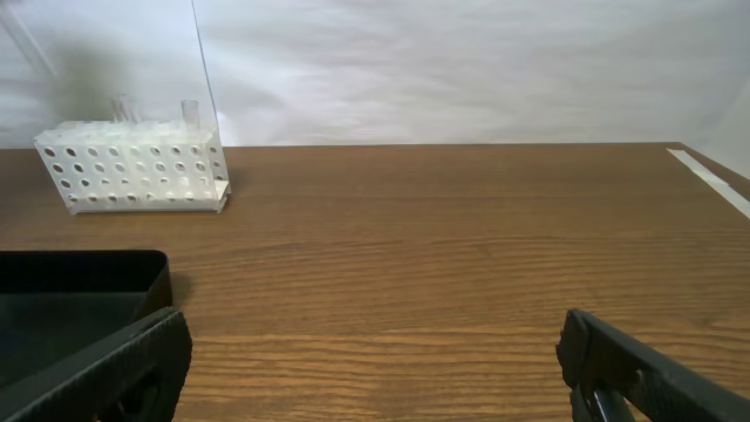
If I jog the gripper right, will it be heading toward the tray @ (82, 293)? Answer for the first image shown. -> no
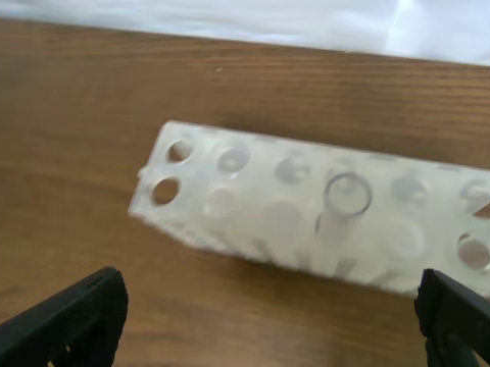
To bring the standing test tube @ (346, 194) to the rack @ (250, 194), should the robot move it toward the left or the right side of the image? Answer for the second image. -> left
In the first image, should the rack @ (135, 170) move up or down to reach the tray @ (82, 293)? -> down
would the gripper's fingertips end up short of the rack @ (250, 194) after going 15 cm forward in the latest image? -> no
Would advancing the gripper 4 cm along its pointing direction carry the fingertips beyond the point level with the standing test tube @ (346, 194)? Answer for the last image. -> no
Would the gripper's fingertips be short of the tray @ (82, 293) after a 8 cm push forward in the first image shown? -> yes
